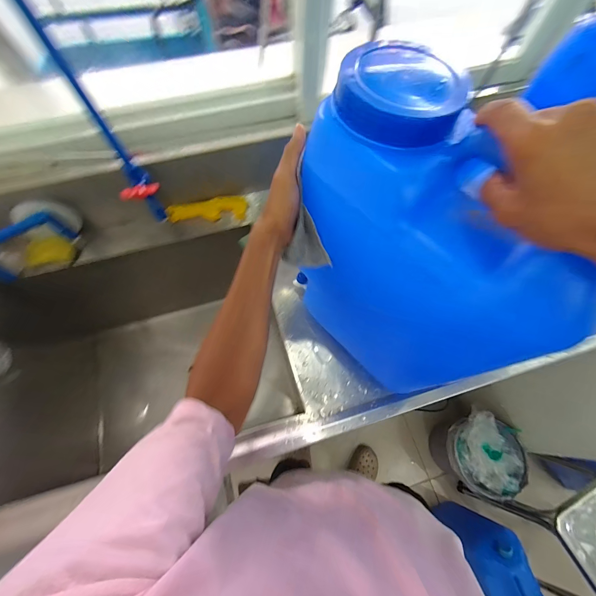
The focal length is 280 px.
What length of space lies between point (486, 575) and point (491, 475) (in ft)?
0.946

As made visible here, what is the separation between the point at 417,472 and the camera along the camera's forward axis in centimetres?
125.5

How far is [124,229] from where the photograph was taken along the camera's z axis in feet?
2.251

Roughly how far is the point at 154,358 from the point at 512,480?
52.51 inches

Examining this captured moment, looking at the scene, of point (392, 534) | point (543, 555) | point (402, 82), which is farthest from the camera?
point (543, 555)

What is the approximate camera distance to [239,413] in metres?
0.339

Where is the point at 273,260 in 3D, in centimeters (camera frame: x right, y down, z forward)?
(-3.1, -4.8, 35.6)

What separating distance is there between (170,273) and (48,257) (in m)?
0.390

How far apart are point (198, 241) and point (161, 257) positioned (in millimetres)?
132

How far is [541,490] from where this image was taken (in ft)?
3.859

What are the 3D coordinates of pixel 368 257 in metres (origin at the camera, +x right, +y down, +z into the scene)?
(0.086, -0.050, 0.341)

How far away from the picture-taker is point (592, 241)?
0.169 meters

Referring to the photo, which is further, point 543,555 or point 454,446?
point 543,555

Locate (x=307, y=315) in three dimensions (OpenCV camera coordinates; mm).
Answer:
(20, 37, 587)

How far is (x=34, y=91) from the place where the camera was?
0.830m

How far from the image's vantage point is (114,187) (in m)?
0.628

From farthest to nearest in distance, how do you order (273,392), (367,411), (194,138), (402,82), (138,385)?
(138,385)
(273,392)
(194,138)
(367,411)
(402,82)

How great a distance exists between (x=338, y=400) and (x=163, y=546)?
390 millimetres

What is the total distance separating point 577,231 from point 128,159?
0.648 metres

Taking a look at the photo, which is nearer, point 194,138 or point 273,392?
point 194,138

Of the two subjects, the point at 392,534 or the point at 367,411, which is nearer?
the point at 392,534

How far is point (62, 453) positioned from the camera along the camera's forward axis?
83.7 cm

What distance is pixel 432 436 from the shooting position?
1.274 metres
